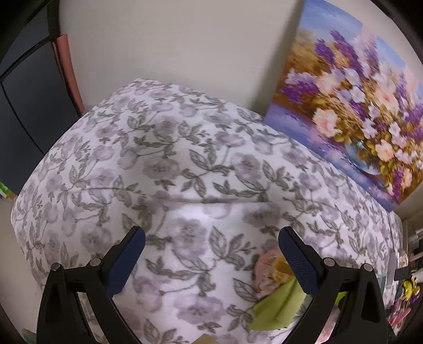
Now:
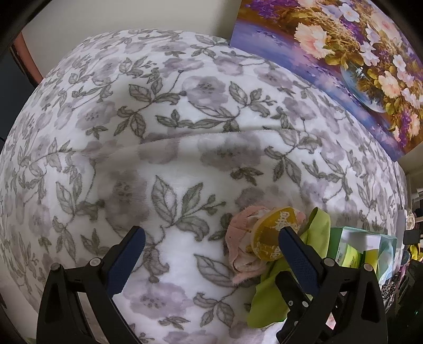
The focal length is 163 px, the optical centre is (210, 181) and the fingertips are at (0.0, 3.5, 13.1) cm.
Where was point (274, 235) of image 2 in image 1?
[285, 267]
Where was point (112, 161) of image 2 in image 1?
[180, 211]
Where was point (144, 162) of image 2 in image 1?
[205, 216]
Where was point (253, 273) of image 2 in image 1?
[270, 291]
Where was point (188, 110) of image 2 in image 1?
[235, 182]
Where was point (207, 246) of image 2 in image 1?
[241, 273]
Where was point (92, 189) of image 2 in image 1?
[162, 227]
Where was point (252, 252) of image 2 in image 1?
[271, 277]
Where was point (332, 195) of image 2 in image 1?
[326, 245]
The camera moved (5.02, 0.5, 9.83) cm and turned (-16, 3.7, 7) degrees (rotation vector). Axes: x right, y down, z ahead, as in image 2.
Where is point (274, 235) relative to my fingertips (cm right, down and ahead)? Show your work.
Same point in image 1: (285, 267)
Lens distortion: too large to triangulate
Depth by eye: about 12.3 cm
Right of the camera: about 5.3 cm
Down from the camera: about 4.5 cm
From the fingertips = (right, down, depth) - fingertips = (5.3, 4.5, 12.3) - (0.0, 3.5, 13.1) = (5.3, 1.0, -0.8) cm
Would closing now pinch that exact spot? no
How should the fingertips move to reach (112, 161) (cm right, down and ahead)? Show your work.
Same point in image 1: (180, 211)
Lens distortion: too large to triangulate
Depth by eye: about 15.9 cm
Right of the camera: about -11.2 cm
Down from the camera: about -2.3 cm
From the fingertips = (right, down, depth) - fingertips = (-11.2, -2.3, 15.9) - (0.0, 3.5, 13.1) = (-11.2, -5.8, 2.8) cm
Would closing now pinch that exact spot? no
